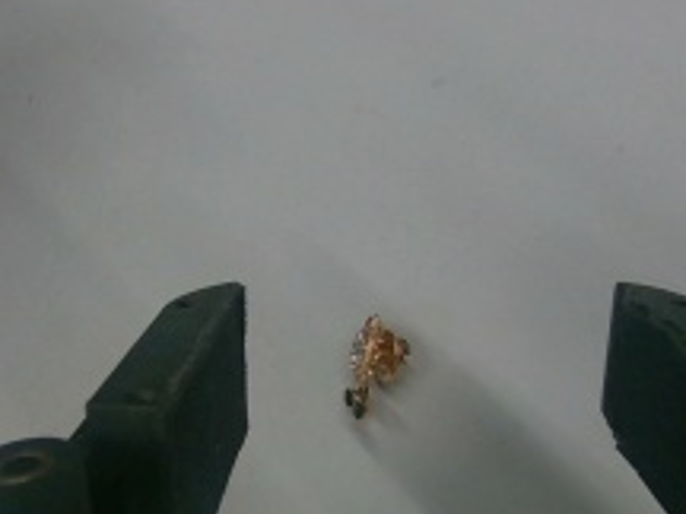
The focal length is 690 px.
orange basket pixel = no orange basket in this image
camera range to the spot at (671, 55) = 0.15 metres
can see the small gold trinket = yes
